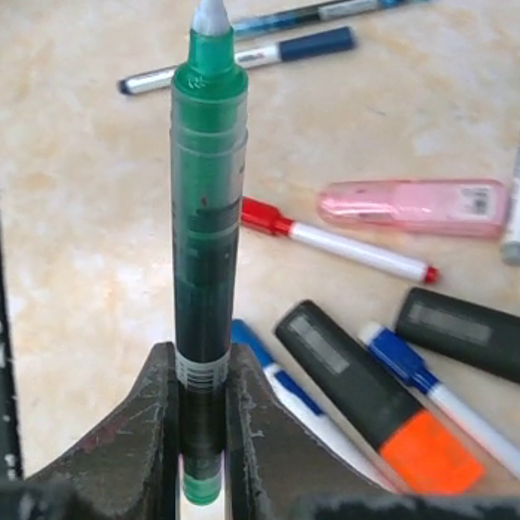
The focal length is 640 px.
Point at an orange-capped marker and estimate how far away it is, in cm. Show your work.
Pixel: (376, 404)
Endpoints: (352, 427), (396, 381)
Span in the image = sqrt((396 - 352)^2 + (427 - 381)^2) = 64 px
Physical span ≈ 2.7 cm
Distance from the camera = focal length * physical span / span in the image = 640 * 2.7 / 64 = 27.0 cm
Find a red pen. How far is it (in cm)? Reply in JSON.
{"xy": [263, 216], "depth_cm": 31.9}
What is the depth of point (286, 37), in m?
0.370
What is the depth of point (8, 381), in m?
0.349
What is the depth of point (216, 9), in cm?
7.5
